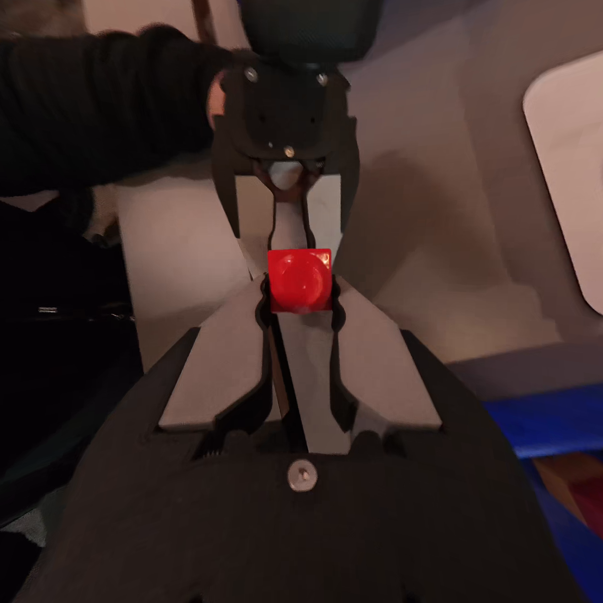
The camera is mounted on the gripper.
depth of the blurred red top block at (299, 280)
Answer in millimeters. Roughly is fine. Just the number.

109

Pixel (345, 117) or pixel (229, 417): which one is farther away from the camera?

pixel (345, 117)

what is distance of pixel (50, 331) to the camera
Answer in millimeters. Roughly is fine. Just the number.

326

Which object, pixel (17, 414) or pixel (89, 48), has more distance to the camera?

pixel (17, 414)

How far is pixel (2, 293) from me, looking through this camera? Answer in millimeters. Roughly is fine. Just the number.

296

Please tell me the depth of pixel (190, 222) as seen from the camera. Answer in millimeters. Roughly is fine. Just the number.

300

